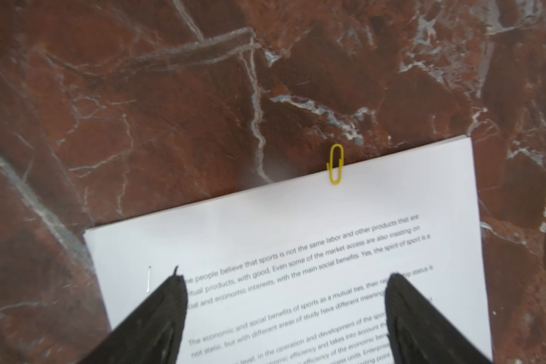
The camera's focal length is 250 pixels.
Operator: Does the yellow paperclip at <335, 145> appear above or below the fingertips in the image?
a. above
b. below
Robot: a
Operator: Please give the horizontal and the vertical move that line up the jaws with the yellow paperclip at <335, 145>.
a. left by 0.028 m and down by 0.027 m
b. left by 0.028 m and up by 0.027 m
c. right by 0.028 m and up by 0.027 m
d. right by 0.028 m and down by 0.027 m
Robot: c
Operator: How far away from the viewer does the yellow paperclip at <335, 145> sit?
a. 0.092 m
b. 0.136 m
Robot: b
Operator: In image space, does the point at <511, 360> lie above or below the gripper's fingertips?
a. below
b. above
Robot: a
